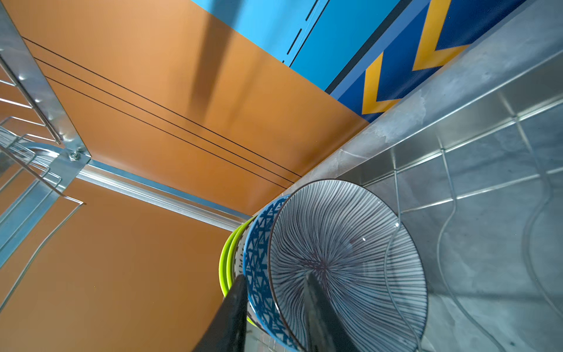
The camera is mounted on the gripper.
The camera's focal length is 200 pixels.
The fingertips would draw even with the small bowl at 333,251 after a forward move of 6.1 centimeters.
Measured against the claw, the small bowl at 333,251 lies right.
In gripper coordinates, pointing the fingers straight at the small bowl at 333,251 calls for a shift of 4.8 centimeters right and 4.4 centimeters down.
